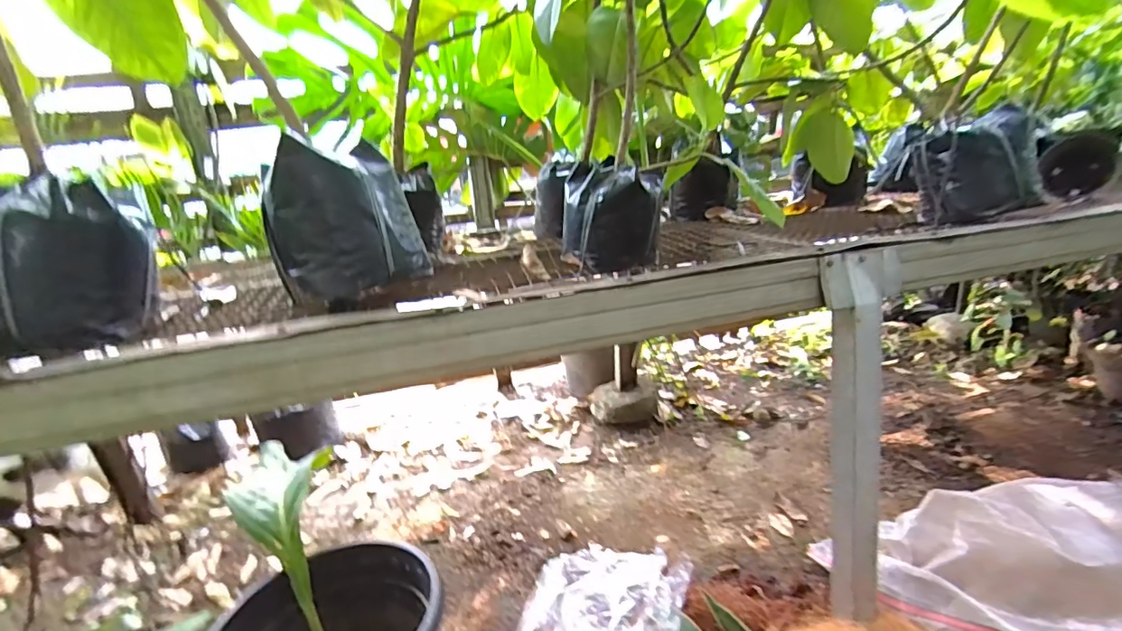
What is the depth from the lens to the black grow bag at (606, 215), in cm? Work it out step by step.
Edge pixels: (612, 156), (612, 273)
Physical span across the line of sight ≈ 18.8 cm
Apparent span = 273 − 156 = 117 px
Focal length ≈ 510 px
Distance from the camera = focal length × physical span / apparent span = 510 × 18.8 / 117 = 81.9 cm
